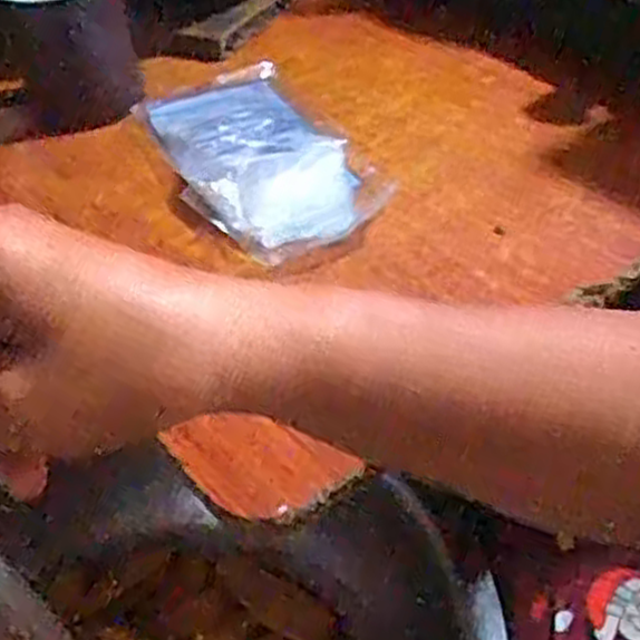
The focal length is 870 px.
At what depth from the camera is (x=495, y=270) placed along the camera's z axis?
18.73 inches

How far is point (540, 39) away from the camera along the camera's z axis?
0.672 meters

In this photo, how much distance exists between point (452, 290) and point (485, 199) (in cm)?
8.1

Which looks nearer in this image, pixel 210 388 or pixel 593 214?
pixel 210 388

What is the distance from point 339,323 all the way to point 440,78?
1.379ft

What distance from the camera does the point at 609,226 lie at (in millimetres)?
493

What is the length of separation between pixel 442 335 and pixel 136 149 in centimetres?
36.0

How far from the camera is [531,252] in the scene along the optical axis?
48.3 centimetres

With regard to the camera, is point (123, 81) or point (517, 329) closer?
point (517, 329)

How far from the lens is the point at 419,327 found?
0.912 ft

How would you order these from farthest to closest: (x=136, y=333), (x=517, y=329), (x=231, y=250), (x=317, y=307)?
(x=231, y=250)
(x=517, y=329)
(x=317, y=307)
(x=136, y=333)

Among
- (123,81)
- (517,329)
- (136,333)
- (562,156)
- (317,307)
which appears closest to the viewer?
(136,333)

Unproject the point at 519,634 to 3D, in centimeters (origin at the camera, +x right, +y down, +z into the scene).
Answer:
(12.2, 19.3, 54.9)

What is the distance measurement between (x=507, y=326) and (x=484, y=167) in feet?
0.855

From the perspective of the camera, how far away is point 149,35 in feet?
2.113

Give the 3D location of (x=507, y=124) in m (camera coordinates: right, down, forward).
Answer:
(0.128, -0.133, 0.584)

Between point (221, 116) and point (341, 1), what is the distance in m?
0.208

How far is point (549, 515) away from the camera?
336 millimetres

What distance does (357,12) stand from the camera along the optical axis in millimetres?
708

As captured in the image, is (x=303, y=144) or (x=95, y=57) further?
(x=95, y=57)

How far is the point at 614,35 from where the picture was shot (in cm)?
62.7

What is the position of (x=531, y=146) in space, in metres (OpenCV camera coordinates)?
(0.139, -0.114, 0.563)

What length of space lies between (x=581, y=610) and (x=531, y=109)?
323mm
